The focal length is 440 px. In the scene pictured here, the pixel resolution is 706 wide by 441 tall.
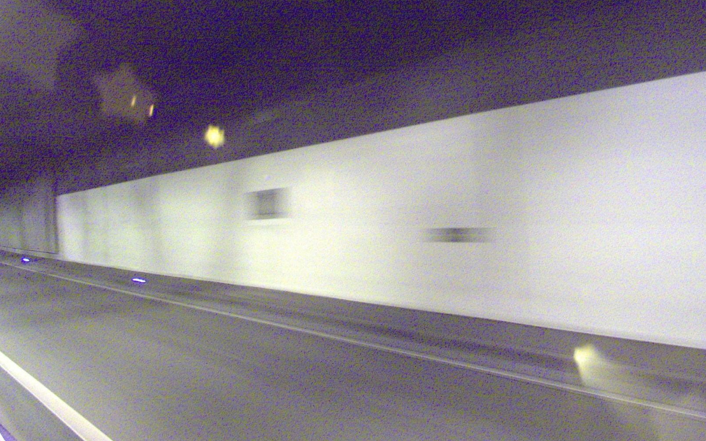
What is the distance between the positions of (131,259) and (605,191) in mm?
12875

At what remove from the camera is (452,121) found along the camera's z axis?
6116 millimetres

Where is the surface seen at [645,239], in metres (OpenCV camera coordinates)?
(3.12, 0.19, 4.70)

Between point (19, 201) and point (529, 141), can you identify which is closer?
point (529, 141)

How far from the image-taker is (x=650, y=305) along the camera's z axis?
467 cm

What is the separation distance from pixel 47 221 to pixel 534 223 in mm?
21428

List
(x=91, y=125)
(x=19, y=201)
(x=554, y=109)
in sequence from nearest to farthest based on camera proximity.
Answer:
(x=554, y=109)
(x=91, y=125)
(x=19, y=201)

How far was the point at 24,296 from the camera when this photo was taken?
1012 centimetres

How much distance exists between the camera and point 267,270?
8934 mm

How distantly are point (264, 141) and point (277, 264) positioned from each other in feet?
8.02

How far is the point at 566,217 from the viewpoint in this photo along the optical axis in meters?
5.20

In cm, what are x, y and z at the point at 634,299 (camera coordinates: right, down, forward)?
(306, 84, 479)

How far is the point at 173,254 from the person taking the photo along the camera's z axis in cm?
1156

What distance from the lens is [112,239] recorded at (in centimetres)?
1446

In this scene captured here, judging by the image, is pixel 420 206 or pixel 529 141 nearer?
pixel 529 141

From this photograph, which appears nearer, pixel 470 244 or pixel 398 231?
pixel 470 244

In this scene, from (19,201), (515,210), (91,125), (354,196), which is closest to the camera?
(515,210)

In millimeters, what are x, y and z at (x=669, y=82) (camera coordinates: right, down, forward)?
(3249, -1376, 4534)

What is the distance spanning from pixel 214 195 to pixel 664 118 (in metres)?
8.52

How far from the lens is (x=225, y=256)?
9.95 meters

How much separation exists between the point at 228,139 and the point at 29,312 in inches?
196

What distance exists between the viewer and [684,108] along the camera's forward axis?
4.47 m

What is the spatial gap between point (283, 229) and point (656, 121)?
20.1ft
